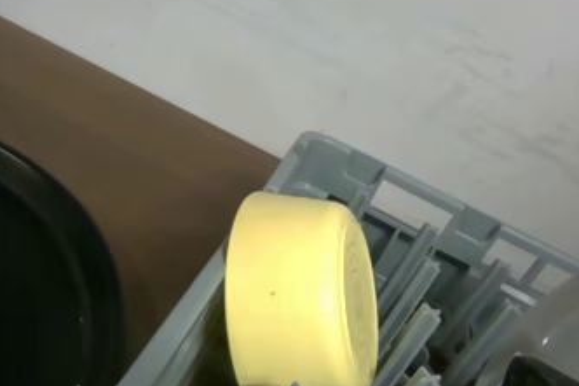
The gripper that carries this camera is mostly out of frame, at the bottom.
The yellow bowl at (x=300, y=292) lies roughly 0.154 m from the fingertips.
